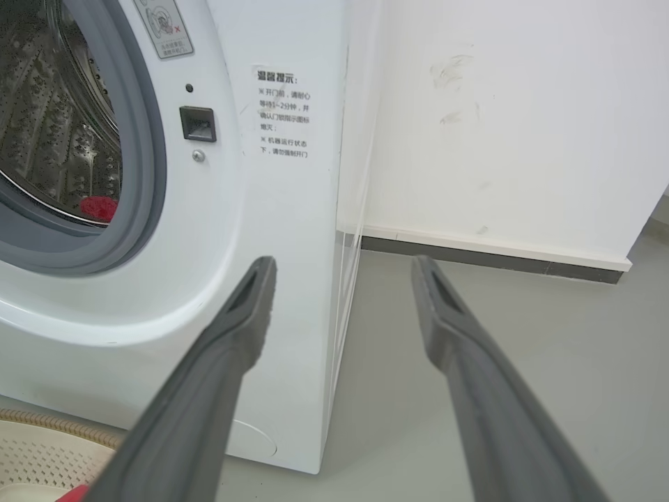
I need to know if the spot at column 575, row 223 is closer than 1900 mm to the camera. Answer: Yes
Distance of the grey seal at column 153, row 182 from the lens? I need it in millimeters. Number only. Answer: 266
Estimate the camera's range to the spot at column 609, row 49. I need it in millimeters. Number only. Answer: 617
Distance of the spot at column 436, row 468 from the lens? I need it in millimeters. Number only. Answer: 509
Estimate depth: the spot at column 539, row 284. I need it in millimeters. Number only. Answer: 874
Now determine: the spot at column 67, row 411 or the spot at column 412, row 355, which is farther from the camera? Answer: spot at column 412, row 355
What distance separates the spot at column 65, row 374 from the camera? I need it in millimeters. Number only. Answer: 435
